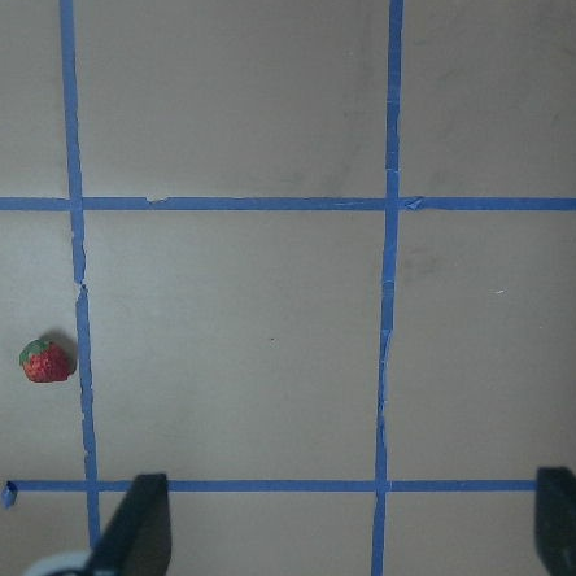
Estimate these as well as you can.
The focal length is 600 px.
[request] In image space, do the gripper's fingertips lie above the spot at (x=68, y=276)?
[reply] No.
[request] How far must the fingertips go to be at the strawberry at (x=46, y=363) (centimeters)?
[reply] 36.4cm.
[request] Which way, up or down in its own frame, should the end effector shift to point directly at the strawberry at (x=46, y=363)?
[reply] Down.
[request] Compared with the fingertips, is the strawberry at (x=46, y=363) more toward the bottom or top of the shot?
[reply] Top.
